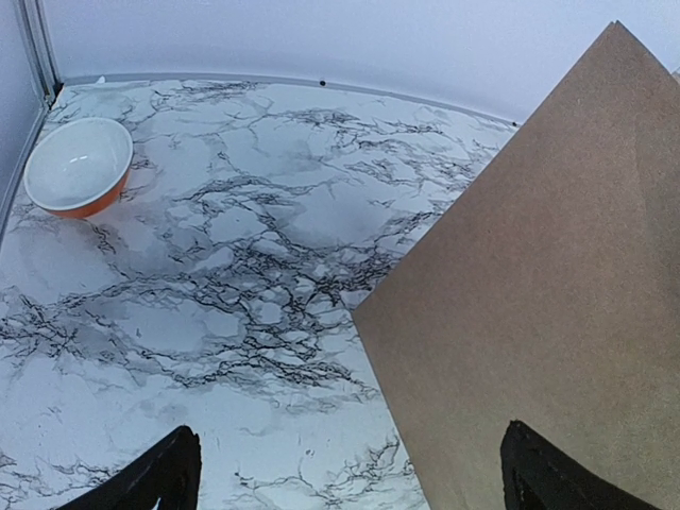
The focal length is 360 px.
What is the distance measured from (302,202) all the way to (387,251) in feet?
0.351

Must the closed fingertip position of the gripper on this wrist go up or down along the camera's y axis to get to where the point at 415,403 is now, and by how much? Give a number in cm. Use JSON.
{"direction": "down", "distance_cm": 5.9}

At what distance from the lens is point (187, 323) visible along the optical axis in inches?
11.51

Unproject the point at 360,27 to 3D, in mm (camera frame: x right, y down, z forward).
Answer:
(20, -338, 442)

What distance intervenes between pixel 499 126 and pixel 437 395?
1.807 feet

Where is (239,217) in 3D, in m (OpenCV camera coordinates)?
(-0.110, -0.046, 0.355)

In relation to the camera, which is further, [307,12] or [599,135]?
[307,12]

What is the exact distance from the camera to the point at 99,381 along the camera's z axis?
0.244 m

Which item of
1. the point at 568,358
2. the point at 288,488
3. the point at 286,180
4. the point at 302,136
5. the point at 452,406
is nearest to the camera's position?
the point at 568,358

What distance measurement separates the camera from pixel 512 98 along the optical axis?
1.960ft

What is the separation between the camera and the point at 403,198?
1.422 ft

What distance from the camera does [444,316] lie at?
21.5 centimetres

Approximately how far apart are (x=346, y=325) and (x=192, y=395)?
0.509ft

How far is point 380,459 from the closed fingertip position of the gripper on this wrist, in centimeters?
23.2

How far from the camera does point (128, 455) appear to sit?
0.741 ft

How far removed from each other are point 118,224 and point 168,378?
0.163 m

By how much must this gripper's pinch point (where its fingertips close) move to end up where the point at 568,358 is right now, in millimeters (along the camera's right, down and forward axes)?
(98, -10, 42)

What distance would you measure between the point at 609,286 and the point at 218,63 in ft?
1.769

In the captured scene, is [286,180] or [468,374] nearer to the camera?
[468,374]

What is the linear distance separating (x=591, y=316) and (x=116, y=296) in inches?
13.71

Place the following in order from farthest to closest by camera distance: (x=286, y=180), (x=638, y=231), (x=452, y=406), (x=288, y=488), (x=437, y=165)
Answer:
(x=437, y=165)
(x=286, y=180)
(x=288, y=488)
(x=452, y=406)
(x=638, y=231)

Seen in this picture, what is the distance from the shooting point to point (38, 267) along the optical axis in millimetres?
263

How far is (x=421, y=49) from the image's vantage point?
1.599 ft

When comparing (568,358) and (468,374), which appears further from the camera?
(468,374)

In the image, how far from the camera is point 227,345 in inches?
11.61

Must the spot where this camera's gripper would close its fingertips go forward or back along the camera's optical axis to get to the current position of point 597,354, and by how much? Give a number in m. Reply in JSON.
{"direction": "forward", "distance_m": 0.028}

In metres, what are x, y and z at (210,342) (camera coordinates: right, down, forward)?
(-0.118, 0.070, 0.292)
